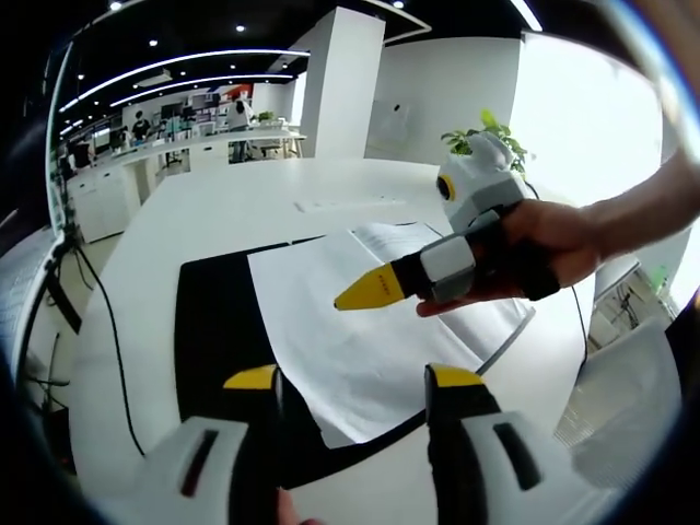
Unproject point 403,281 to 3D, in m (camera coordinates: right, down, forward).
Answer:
(0.035, 0.013, 0.159)

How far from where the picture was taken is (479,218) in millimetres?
152

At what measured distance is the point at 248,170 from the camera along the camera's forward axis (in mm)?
750

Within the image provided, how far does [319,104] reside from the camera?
2.24 m

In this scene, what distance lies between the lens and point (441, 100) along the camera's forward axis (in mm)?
2243

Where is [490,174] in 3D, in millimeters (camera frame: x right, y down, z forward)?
(112, -72, 155)

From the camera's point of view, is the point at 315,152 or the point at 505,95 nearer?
the point at 505,95

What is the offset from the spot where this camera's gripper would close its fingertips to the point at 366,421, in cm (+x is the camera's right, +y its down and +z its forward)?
(0.8, 7.4, 4.3)

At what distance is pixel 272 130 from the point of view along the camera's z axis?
2.65m

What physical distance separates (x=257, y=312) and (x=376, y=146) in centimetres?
366.9

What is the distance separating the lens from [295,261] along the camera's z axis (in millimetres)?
324

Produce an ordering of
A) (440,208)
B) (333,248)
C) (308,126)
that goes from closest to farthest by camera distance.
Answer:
(333,248)
(440,208)
(308,126)

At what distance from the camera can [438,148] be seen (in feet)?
8.31

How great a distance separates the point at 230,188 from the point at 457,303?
63.7cm

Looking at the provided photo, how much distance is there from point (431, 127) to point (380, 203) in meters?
2.68

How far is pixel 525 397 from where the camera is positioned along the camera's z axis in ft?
0.57

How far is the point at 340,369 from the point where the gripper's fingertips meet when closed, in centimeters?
9.4

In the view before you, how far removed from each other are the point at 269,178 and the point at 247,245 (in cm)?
40.1

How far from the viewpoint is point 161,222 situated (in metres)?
0.38

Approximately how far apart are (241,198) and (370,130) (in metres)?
3.46

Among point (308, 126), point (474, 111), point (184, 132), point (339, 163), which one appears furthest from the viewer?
point (184, 132)

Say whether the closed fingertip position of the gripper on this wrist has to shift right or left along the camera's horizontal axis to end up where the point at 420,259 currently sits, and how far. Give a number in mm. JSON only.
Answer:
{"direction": "right", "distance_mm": 43}

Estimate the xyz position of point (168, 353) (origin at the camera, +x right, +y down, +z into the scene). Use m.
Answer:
(-0.193, 0.096, 0.170)

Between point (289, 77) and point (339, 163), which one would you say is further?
point (289, 77)

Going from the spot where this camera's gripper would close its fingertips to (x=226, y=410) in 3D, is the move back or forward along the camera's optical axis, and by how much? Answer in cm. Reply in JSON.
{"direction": "back", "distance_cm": 5.5}

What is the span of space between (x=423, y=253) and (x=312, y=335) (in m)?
0.14

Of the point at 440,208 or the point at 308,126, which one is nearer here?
the point at 440,208
